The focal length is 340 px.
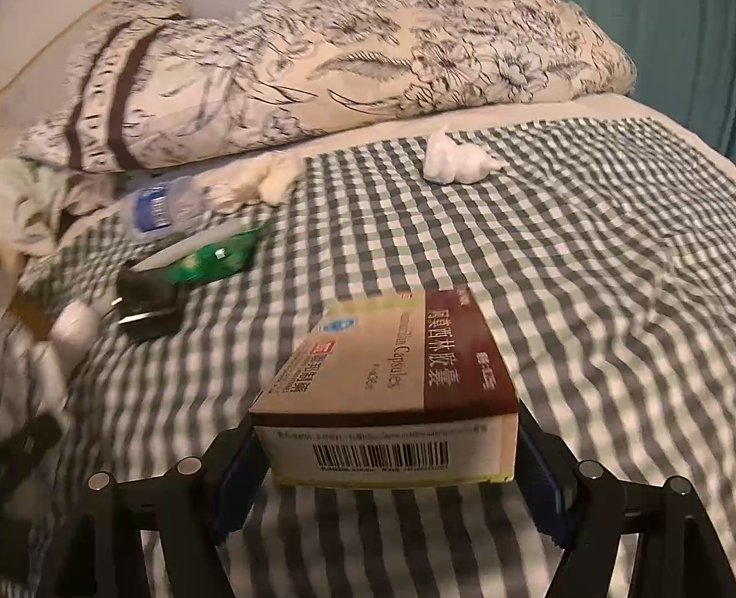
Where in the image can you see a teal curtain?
[726, 72]

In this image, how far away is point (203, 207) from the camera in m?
0.34

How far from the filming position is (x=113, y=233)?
359 millimetres

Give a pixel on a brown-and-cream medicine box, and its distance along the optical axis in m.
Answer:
[397, 378], 0.092 m

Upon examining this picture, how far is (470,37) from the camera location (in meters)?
0.39

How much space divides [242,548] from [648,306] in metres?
0.27

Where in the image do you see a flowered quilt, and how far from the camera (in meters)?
(392, 60), 0.374 meters

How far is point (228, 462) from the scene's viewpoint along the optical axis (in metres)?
0.07

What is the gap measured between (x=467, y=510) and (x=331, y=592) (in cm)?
7.0

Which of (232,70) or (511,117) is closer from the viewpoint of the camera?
(232,70)

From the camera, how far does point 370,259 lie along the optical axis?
0.24 metres

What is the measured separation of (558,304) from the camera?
0.18 m

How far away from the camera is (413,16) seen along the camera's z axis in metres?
0.40

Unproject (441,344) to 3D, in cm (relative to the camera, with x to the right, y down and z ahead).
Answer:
(2.3, 1.4, 10.7)

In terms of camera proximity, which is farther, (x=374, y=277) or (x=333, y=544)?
(x=374, y=277)

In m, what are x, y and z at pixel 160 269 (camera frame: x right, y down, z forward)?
(-0.174, -0.025, 0.247)

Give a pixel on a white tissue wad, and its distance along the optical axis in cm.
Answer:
(458, 162), 27.4 cm

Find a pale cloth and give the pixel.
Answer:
(24, 200)

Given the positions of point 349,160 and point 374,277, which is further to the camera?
point 349,160

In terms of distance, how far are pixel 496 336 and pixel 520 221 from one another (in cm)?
11.3

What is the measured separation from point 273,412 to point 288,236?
8.43 inches

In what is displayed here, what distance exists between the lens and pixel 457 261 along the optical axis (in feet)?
0.74

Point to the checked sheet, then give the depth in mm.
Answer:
(614,295), 178 mm
